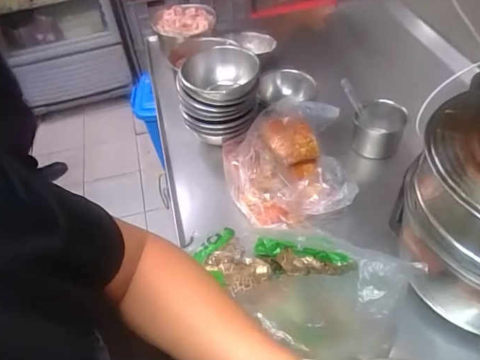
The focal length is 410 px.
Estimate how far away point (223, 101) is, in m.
0.854
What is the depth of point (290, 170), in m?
0.801
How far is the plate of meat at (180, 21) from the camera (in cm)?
121.9
